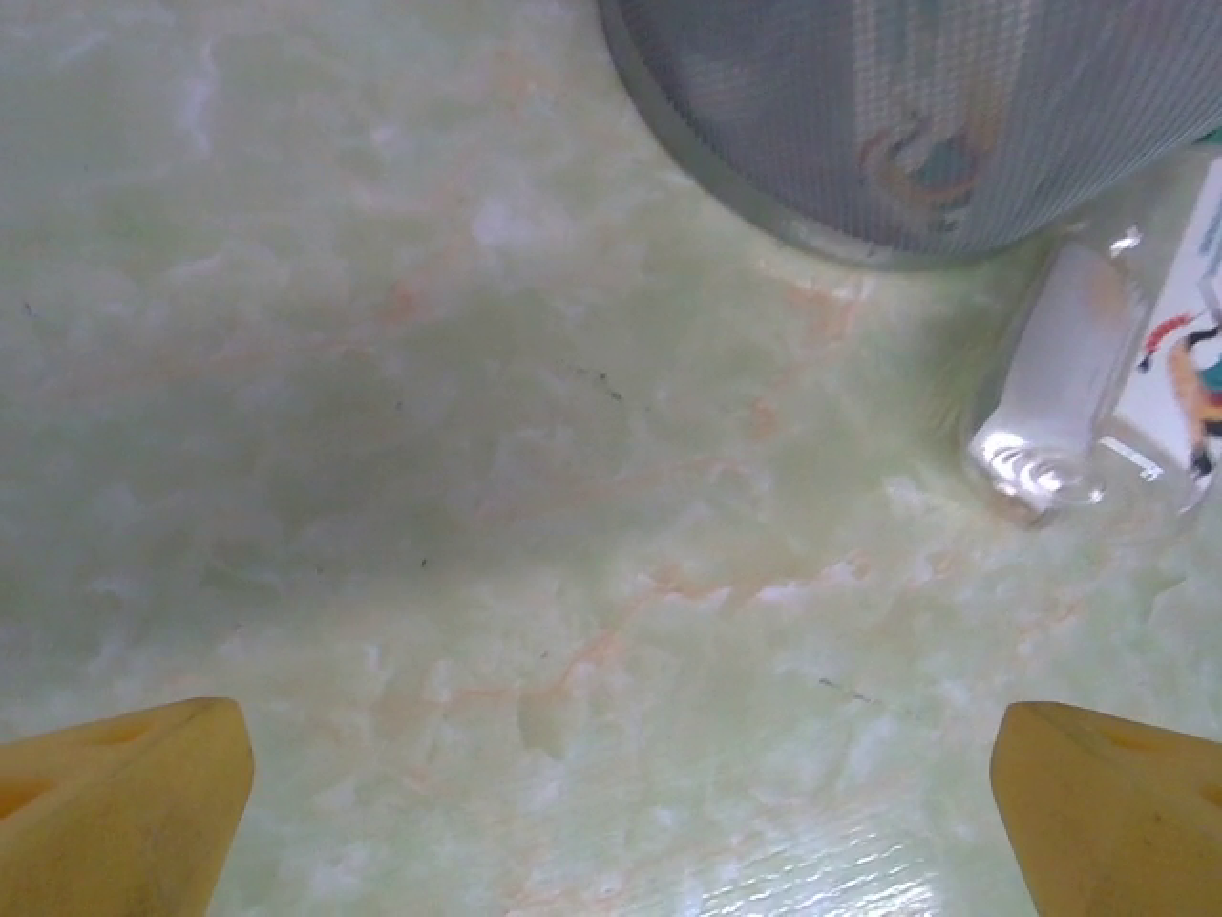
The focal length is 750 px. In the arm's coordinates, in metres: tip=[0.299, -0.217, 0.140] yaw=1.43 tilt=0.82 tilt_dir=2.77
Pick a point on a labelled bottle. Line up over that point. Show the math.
Labelled bottle: pixel (1096, 411)
Where the gripper would land: (515, 679)
Gap right in the image ≈ 0.167 m
Gap up in the image ≈ 0.079 m
Image right, in the arm's axes = (cos(yaw), sin(yaw)) = (cos(1.43), sin(1.43)) = (0.140, 0.990)
Image up, in the arm's axes = (-sin(yaw), cos(yaw)) = (-0.990, 0.140)
Move = gap right × image right + gap up × image up = 0.167 × (0.140, 0.990) + 0.079 × (-0.990, 0.140) = (-0.055, 0.176) m
Goal = tip + move = (0.299, -0.217) + (-0.055, 0.176) = (0.244, -0.041) m
Distance to move = √((-0.055)² + 0.176²) = 0.184 m
Lined up before moving (within 0.02 m)? 0.184 ≥ 0.02, so no
